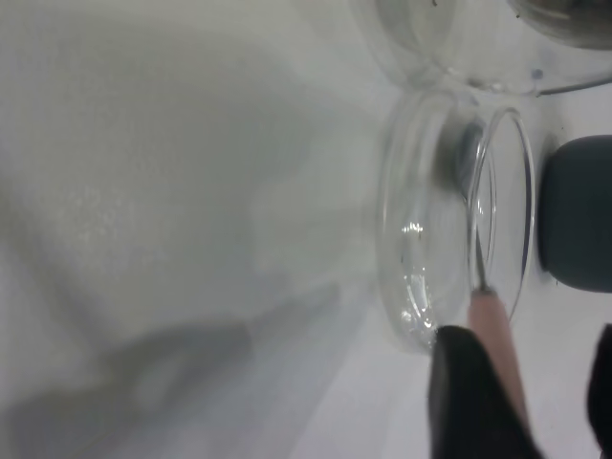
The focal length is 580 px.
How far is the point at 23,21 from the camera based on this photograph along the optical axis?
3.14 inches

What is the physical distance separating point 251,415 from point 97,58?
0.08 meters

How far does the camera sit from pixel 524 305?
32.3cm

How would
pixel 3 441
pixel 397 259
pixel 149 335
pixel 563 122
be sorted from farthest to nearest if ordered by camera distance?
pixel 563 122 > pixel 397 259 > pixel 149 335 > pixel 3 441

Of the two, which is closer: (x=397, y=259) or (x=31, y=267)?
(x=31, y=267)

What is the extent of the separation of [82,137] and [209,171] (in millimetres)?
27

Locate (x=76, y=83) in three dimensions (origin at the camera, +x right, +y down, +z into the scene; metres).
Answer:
(-0.035, -0.023, 0.087)

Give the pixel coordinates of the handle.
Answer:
(494, 335)

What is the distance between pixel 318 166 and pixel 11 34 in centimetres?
7.7

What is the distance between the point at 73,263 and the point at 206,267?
1.12 inches

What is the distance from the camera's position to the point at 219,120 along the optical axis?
4.44 inches

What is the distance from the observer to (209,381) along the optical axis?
0.12 metres

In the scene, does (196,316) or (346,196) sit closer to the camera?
(196,316)

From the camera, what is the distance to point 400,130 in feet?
0.59

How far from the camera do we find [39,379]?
0.278ft

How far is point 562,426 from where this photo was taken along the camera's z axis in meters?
0.44

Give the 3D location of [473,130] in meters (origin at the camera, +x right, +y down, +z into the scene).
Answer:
(0.064, -0.042, 0.235)

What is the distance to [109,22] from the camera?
91 mm
